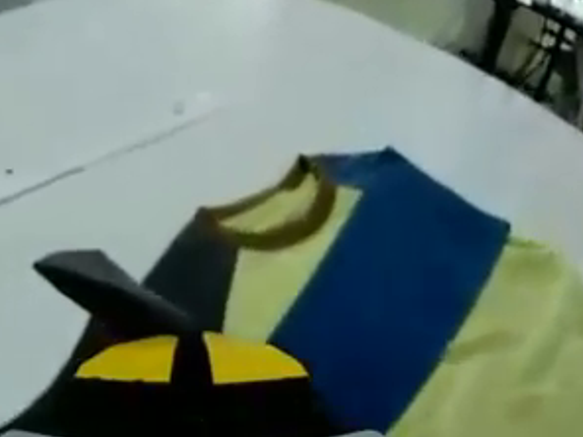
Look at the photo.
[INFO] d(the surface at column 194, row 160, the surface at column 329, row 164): 5in
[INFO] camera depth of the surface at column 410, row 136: 18in
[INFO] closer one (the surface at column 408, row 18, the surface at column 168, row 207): the surface at column 168, row 207
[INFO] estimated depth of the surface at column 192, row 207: 14in
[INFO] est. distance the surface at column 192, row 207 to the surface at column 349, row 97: 11in
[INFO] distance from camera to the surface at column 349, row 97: 20in
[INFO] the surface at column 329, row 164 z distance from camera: 16in
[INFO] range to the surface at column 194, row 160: 15in
